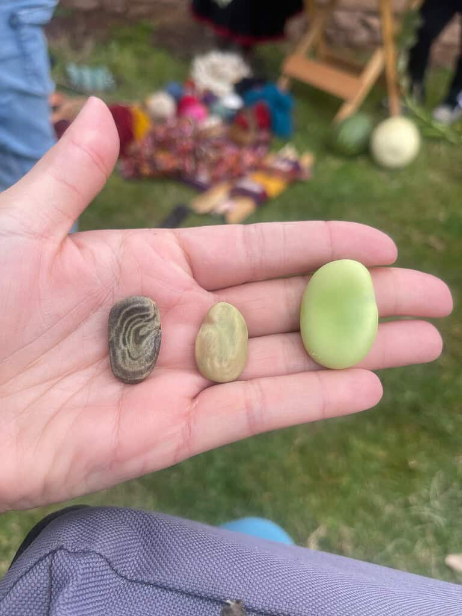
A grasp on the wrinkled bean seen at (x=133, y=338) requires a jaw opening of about fourteen millimetres.
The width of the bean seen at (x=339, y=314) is twenty-two millimetres.
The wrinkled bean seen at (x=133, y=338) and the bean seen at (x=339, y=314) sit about fifty-nine millimetres from each other.
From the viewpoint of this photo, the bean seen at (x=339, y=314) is two hundred seventeen millimetres away.
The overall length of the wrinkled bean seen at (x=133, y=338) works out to twenty-five millimetres.
